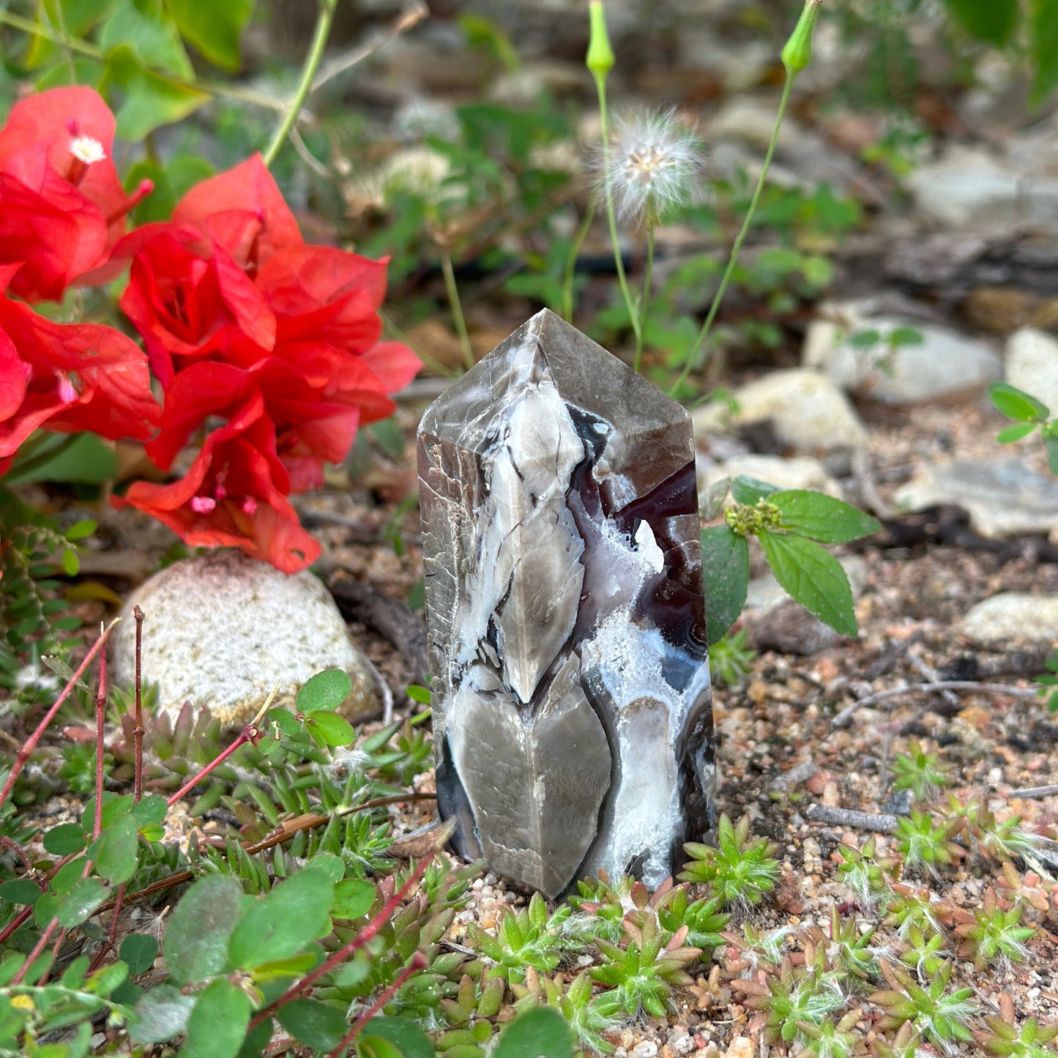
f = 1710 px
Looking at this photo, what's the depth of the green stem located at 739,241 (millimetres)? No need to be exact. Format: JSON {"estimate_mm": 294}
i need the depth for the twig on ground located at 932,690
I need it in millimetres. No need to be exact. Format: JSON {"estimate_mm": 330}
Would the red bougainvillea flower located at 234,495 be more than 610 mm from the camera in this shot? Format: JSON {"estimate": false}
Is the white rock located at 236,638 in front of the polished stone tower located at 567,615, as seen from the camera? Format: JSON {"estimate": false}
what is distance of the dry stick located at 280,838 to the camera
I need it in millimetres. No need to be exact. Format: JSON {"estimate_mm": 279}
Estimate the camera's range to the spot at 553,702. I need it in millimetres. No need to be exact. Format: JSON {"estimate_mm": 260}
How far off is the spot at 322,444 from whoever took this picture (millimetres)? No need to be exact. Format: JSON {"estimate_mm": 321}
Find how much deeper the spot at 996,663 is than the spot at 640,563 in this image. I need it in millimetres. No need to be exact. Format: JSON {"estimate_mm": 75}
